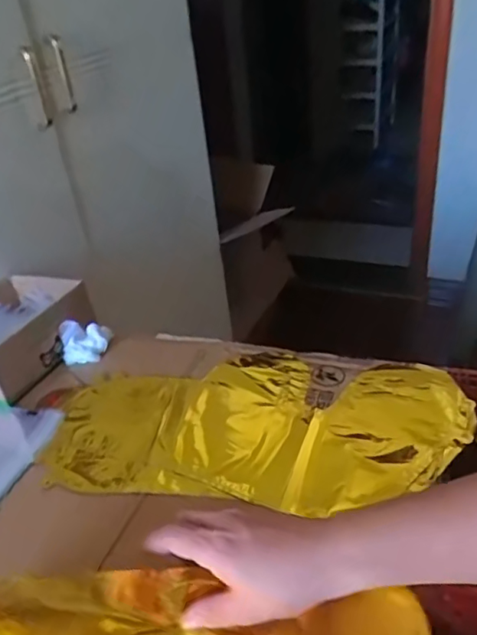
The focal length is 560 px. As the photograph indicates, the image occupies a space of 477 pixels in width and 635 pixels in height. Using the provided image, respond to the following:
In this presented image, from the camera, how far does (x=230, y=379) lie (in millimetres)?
622

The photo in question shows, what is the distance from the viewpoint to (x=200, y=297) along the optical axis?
56.10 inches

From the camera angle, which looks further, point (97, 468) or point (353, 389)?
point (353, 389)

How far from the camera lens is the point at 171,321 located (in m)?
1.39

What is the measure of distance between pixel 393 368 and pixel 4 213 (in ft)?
2.36

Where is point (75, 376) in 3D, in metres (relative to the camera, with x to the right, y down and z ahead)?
(-0.198, 0.072, 0.681)

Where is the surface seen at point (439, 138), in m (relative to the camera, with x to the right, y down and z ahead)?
(0.637, -0.562, 1.797)

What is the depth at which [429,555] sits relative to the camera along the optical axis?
348mm

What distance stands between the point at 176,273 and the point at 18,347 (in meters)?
0.75

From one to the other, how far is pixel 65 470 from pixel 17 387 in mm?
146

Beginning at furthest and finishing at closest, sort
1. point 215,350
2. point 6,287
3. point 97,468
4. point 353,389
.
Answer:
point 6,287
point 215,350
point 353,389
point 97,468

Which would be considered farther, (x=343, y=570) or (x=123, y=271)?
(x=123, y=271)

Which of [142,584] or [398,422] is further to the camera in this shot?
[398,422]

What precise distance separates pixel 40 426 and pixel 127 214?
2.301ft

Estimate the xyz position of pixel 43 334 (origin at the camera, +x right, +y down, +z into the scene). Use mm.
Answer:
(-230, 21, 666)

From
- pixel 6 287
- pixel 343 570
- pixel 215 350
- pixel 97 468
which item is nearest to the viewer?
pixel 343 570

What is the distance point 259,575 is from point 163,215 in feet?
3.40

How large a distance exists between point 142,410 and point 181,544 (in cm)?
23.0

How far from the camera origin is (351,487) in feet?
1.60

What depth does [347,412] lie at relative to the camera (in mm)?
564

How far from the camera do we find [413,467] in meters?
0.50

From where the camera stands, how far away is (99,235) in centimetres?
120.5

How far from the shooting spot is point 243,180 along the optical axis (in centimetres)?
162.5
